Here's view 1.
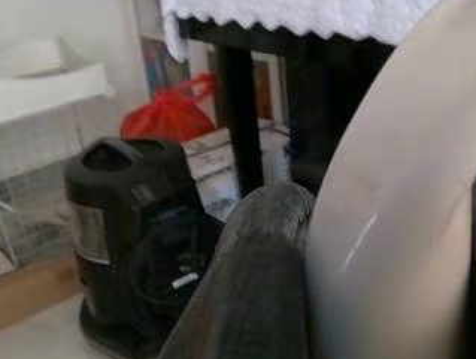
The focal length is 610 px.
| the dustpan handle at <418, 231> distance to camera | 2.3 inches |
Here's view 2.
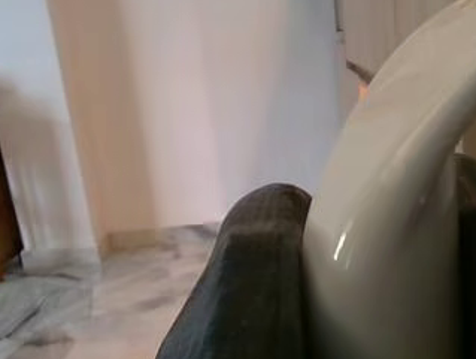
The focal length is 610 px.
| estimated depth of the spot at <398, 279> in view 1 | 2.4 inches |
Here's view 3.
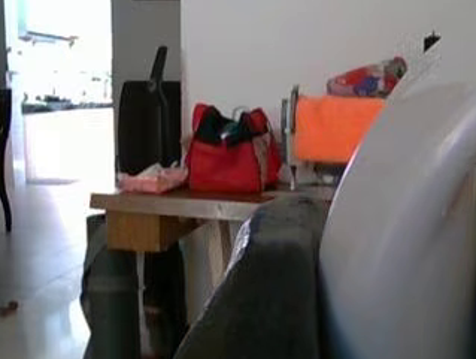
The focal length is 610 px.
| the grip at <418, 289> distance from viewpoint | 2.4 inches |
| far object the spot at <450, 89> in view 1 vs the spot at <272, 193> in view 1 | The spot at <272, 193> in view 1 |
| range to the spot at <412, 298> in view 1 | 2.4 inches |
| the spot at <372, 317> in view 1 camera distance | 2.5 inches |
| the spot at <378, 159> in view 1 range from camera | 2.4 inches |
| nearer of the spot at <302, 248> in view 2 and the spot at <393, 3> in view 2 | The spot at <302, 248> in view 2 |
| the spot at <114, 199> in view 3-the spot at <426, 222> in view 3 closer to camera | The spot at <426, 222> in view 3 |
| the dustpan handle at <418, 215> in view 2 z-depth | 2.5 inches |
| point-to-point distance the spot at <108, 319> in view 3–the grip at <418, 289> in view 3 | 47.8 inches |
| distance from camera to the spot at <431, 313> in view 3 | 2.5 inches |
